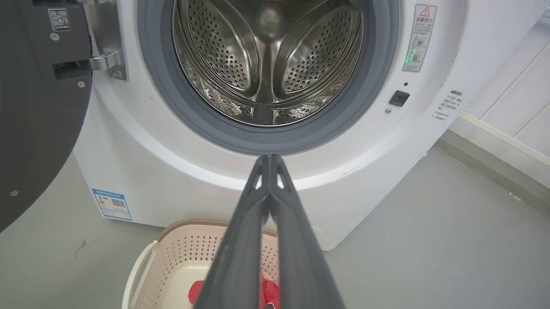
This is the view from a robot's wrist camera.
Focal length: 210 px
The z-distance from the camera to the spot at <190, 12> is 59.2 cm.
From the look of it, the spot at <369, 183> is 40.7 cm from the camera.
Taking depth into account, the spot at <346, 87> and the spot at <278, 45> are 36.7 cm apart.
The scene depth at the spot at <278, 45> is 63.3 cm.
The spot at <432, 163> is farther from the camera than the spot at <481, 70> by 90.6 cm.
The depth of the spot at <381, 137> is 35.8 cm.
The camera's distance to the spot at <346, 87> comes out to 35.1 cm.
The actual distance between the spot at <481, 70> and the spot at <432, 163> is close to 111.8 cm.
